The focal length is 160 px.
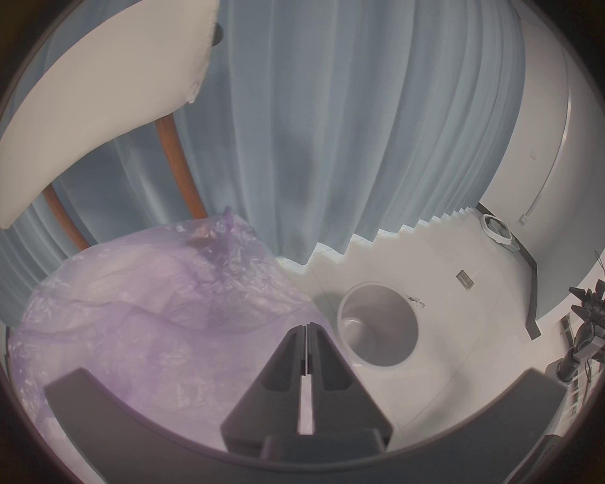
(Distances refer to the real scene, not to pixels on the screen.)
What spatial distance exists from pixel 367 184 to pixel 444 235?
0.971 metres

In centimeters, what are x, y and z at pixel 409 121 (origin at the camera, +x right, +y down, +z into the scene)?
(37.5, -42.2, 42.5)

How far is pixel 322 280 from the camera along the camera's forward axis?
2.259 ft

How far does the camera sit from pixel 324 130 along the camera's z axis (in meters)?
0.319

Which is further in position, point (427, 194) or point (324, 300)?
point (427, 194)

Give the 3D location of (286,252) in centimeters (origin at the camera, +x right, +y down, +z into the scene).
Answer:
(-6.5, 4.3, 67.7)

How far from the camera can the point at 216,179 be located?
1.108ft

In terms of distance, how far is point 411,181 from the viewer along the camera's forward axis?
65.2 cm

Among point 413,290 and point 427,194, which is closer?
point 413,290

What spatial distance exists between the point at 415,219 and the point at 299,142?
926 millimetres

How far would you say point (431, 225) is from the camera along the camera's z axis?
1.039m

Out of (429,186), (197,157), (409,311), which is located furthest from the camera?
(429,186)

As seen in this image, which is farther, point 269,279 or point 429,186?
point 429,186

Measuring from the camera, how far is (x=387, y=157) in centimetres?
54.3

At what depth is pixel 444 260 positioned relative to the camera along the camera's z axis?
2.647 feet

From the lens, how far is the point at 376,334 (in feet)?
1.644

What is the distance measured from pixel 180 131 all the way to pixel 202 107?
0.082 metres

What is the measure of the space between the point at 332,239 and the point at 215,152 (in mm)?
574

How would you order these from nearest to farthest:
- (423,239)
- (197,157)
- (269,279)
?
(269,279), (197,157), (423,239)

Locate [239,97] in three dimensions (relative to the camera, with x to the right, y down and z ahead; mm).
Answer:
(-112, -257, 218)

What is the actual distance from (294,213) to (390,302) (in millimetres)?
401

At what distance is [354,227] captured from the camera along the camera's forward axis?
0.630 meters

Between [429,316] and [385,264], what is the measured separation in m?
0.323
